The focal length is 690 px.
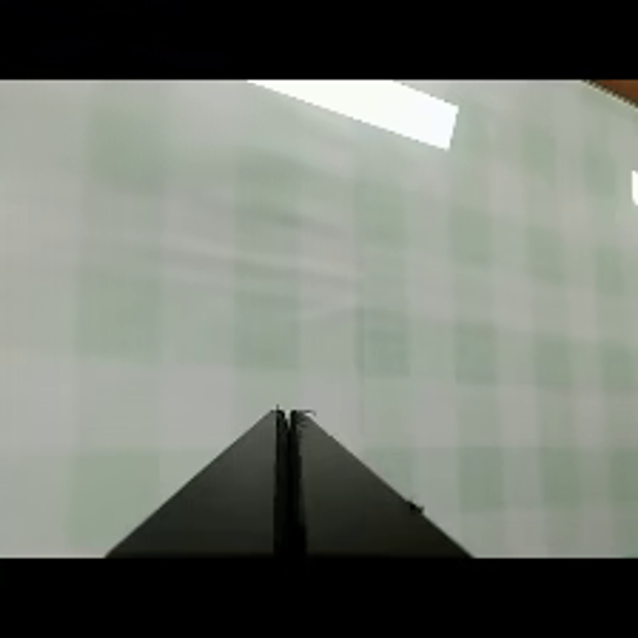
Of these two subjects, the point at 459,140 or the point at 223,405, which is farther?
the point at 459,140

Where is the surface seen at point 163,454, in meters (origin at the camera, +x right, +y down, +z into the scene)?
(-0.061, 0.057, 0.314)

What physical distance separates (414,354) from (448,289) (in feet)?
0.178

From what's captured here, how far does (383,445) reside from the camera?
386 millimetres

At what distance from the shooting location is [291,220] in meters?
0.374

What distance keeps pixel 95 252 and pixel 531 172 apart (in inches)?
13.17

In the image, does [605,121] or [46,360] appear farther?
[605,121]

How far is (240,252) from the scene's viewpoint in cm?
35.2

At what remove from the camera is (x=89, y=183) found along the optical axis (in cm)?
31.3

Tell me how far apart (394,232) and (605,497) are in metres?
0.256

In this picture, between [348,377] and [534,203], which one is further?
[534,203]

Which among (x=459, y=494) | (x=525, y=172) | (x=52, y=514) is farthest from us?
(x=525, y=172)

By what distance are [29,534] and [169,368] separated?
3.63 inches

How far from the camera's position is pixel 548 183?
51.0cm

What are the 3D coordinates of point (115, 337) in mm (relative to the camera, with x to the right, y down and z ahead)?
(-82, 3, 309)

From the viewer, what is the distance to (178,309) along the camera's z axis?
32.8cm

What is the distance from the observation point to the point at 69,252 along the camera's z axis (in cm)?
30.3

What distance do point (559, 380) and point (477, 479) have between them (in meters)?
0.112

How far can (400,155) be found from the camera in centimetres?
42.8

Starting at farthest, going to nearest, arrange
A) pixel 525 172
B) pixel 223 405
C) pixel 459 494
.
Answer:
pixel 525 172, pixel 459 494, pixel 223 405

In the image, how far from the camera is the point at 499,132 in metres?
0.487

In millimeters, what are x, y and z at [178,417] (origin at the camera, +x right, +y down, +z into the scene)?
(-56, 41, 320)

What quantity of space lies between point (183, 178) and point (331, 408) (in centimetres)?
14.3
